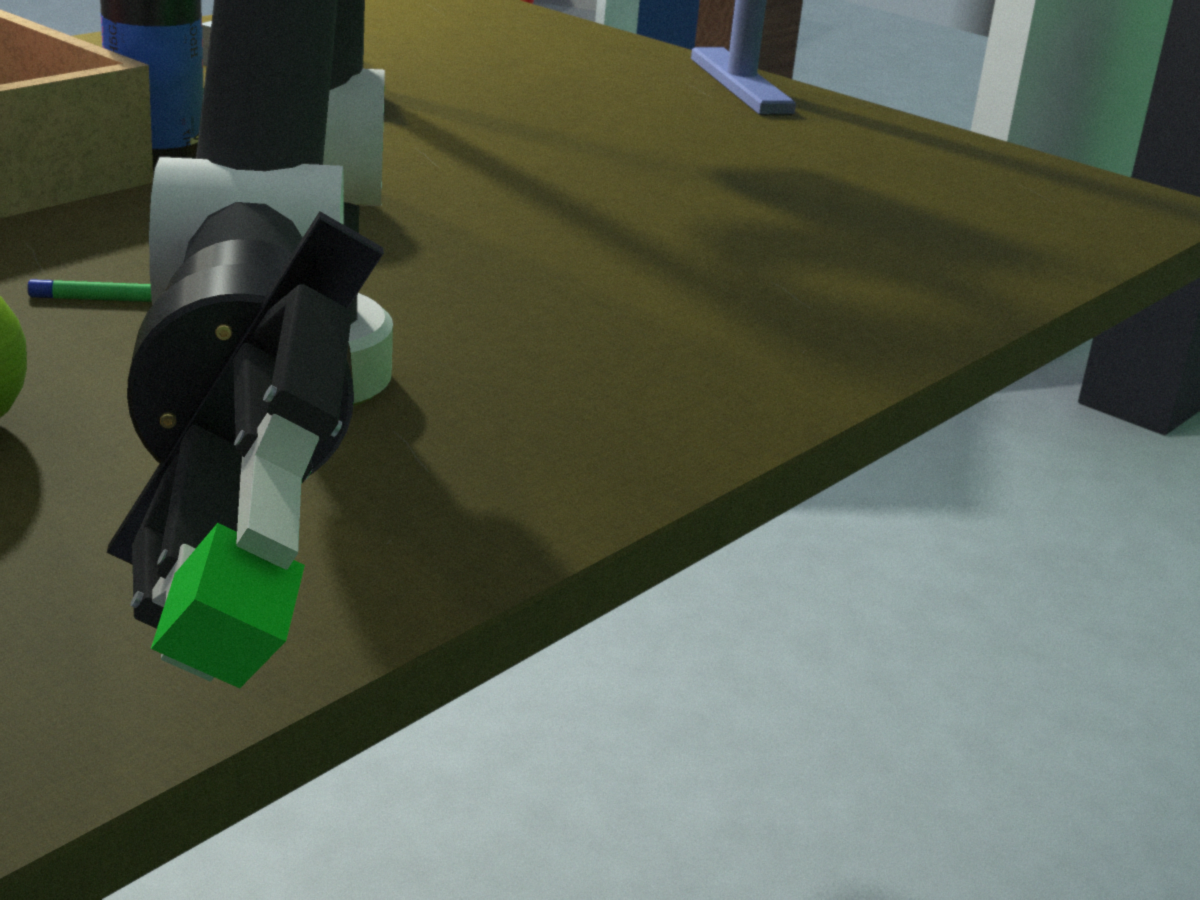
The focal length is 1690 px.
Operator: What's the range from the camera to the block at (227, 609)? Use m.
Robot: 0.396 metres
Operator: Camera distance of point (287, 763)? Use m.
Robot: 0.595 metres
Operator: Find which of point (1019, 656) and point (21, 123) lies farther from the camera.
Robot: Point (1019, 656)
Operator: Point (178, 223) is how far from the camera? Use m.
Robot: 0.607 metres
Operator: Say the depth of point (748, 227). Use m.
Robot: 1.088 metres
